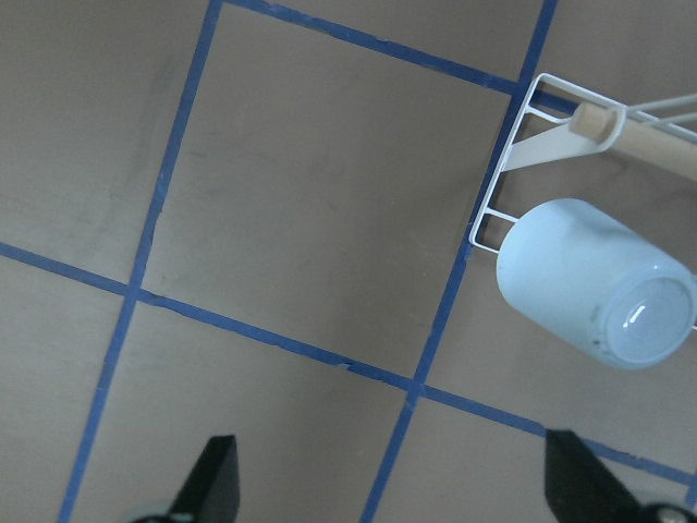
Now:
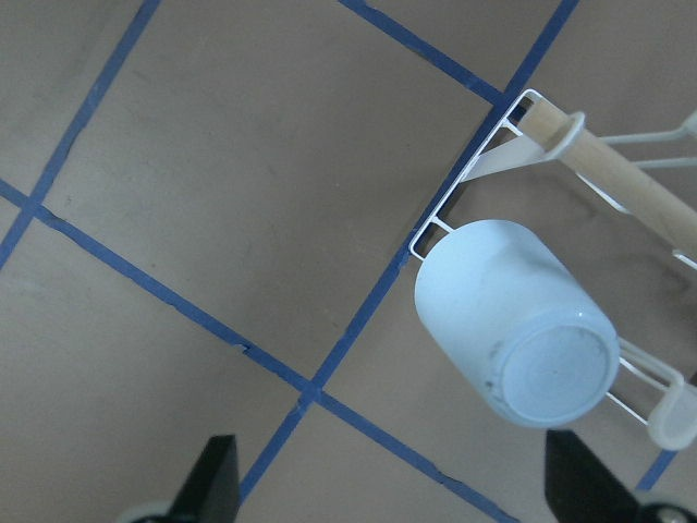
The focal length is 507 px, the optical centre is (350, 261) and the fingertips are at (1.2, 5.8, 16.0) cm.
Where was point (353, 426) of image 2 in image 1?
[459, 409]
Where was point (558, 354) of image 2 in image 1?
[648, 304]
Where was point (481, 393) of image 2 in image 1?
[589, 352]
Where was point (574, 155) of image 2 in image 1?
[622, 141]
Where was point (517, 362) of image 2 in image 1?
[617, 319]
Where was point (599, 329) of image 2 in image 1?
[677, 275]
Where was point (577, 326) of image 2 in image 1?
[658, 277]
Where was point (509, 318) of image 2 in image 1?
[600, 285]
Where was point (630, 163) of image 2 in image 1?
[671, 136]
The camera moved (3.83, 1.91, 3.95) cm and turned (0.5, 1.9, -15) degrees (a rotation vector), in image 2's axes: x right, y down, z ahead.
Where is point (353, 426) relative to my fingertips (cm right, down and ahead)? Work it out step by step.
Match in image 1: (459, 409)
Lens distortion: small
Corrected for the turn = (459, 409) rotated by (-0.5, -1.9, 15) degrees = (400, 434)
Shift in x = 400 − 353 = 47 px
Pixels from centre = 400 − 350 = 50 px
Depth = (focal length × move right − pixels from centre × move ahead) / shift = (507 × 3.83 − 50 × 3.95) / 47 = (1941.81 − 197.5) / 47 = 1744.31 / 47 = 37.1 cm
Right of the camera = (x − centre x) × depth / focal length = (353 − 350) × 37.1 / 507 = 0.2 cm
Down from the camera = (y − centre y) × depth / focal length = (426 − 261) × 37.1 / 507 = 12.1 cm
Offset = (right, down, depth) − fingertips = (0.2, 12.1, 37.1) − (1.2, 5.8, 16.0) = (-1.0, 6.3, 21.1) cm
Is that point where the fingertips would close? no
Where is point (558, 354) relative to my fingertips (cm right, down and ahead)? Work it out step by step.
Match in image 1: (648, 304)
Lens distortion: small
Corrected for the turn = (648, 304) rotated by (-0.5, -1.9, 15) degrees = (605, 380)
Shift in x = 605 − 558 = 47 px
Pixels from centre = 605 − 350 = 255 px
Depth = (focal length × move right − pixels from centre × move ahead) / shift = (507 × 3.83 − 255 × 3.95) / 47 = (1941.81 − 1007.25) / 47 = 934.56 / 47 = 19.9 cm
Right of the camera = (x − centre x) × depth / focal length = (558 − 350) × 19.9 / 507 = 8.2 cm
Down from the camera = (y − centre y) × depth / focal length = (354 − 261) × 19.9 / 507 = 3.7 cm
Offset = (right, down, depth) − fingertips = (8.2, 3.7, 19.9) − (1.2, 5.8, 16.0) = (7.0, -2.1, 3.9) cm
Is that point where the fingertips would close? no
